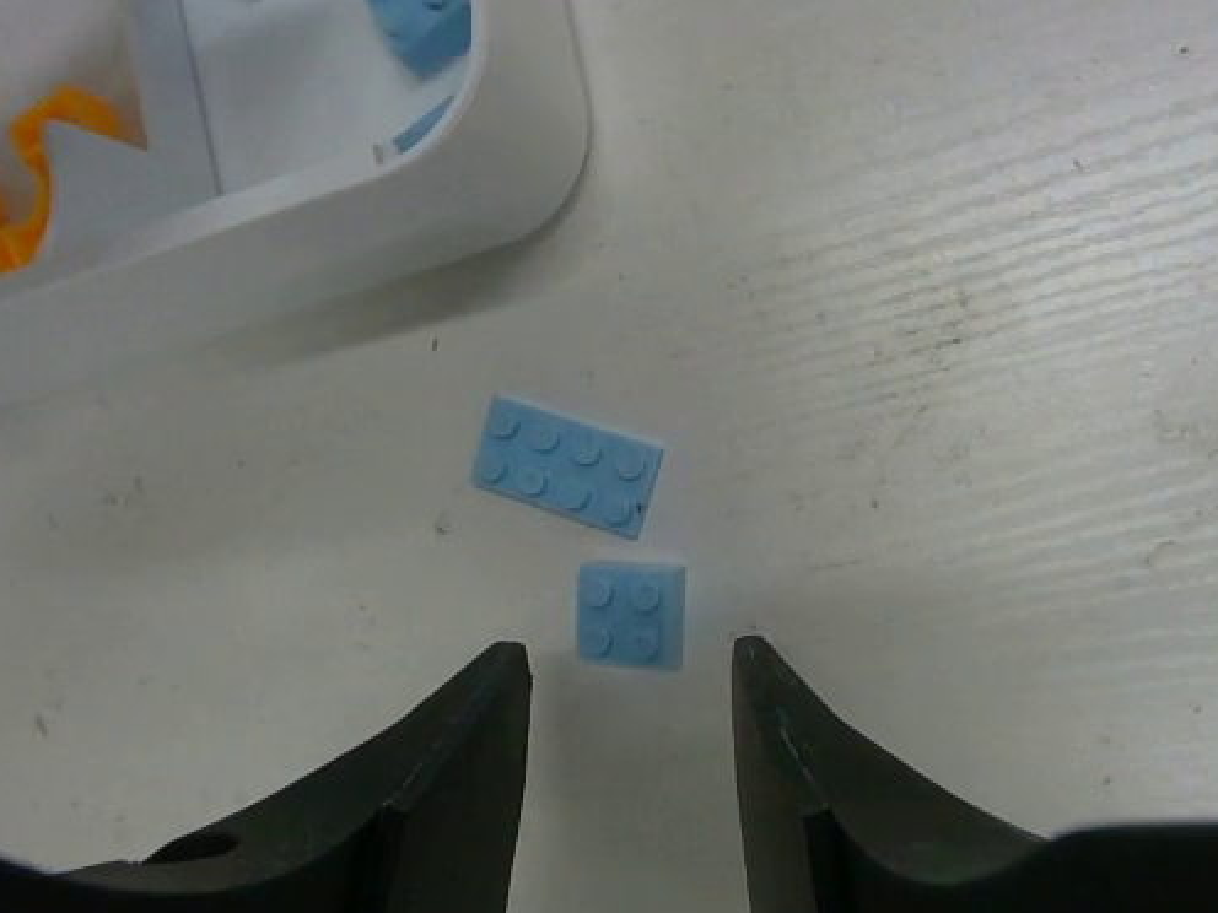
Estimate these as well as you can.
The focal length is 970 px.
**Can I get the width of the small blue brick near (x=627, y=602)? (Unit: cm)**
Looks like 1.7 centimetres.

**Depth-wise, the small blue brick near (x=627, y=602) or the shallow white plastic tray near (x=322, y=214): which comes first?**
The shallow white plastic tray is closer to the camera.

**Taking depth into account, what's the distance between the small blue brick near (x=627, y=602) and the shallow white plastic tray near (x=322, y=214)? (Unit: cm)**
They're about 7.3 centimetres apart.

